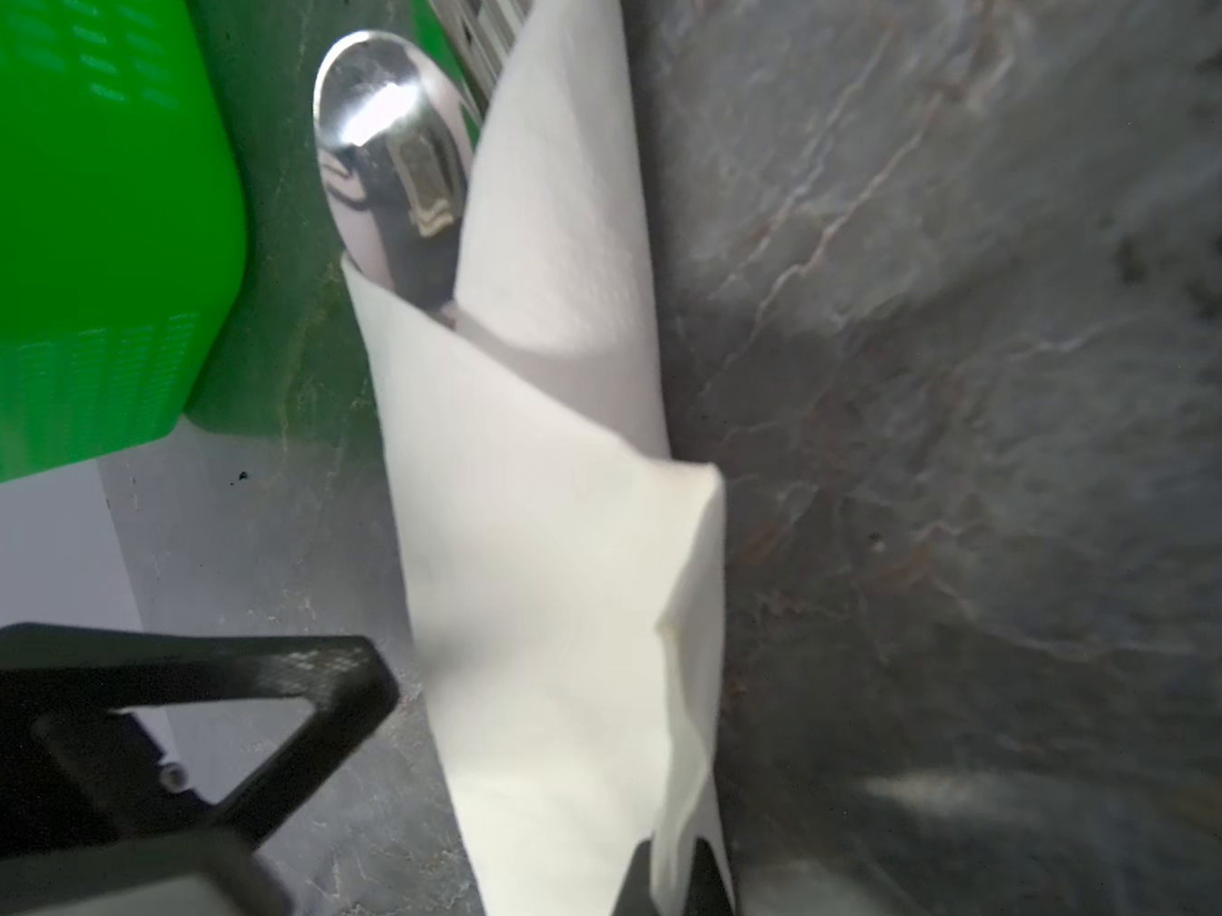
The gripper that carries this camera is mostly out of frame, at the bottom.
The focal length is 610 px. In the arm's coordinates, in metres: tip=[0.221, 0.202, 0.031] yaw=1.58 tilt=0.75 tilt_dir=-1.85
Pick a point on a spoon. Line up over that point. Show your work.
Spoon: at (393, 178)
Where the gripper would land: (735, 807)
Gap right in the picture ≈ -0.063 m
Gap up in the picture ≈ 0.101 m
Picture right, in the arm's axes = (cos(yaw), sin(yaw)) = (cos(1.58), sin(1.58)) = (-0.009, 1.000)
Picture up, in the arm's axes = (-sin(yaw), cos(yaw)) = (-1.000, -0.009)
Move = gap right · picture right + gap up · picture up = -0.063 · (-0.009, 1.000) + 0.101 · (-1.000, -0.009) = (-0.100, -0.064) m
Goal = tip + move = (0.221, 0.202) + (-0.100, -0.064) = (0.121, 0.138) m
Length of the move = √((-0.100)² + (-0.064)²) = 0.119 m
Lined up already (within 0.02 m)? 0.119 ≥ 0.02, so no
